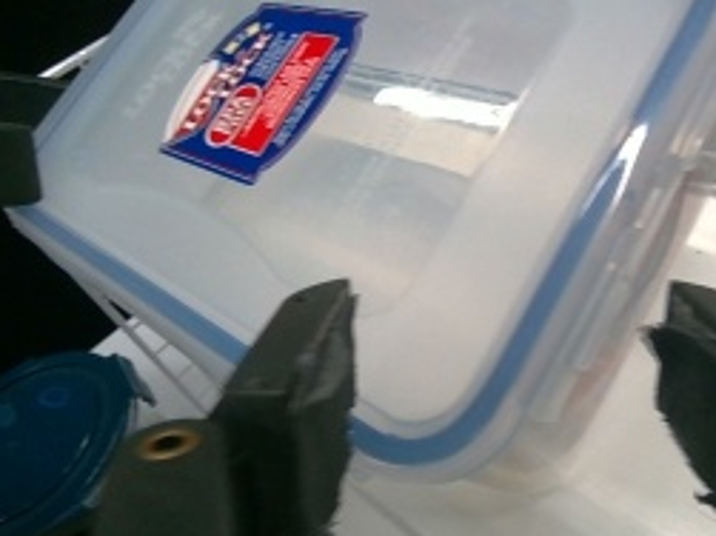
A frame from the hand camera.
[request] Range to point (597, 454)? Round it.
[reply] approximately 33 centimetres
[request] Range to point (517, 511)? Round it.
[reply] approximately 33 centimetres
[request] Range to point (706, 258)? Round it.
[reply] approximately 42 centimetres
[request] Range to point (201, 431)? Round it.
[reply] approximately 8 centimetres
[request] Range to point (697, 332)? Round it.
[reply] approximately 9 centimetres
[request] Range to point (634, 454)? Round it.
[reply] approximately 32 centimetres
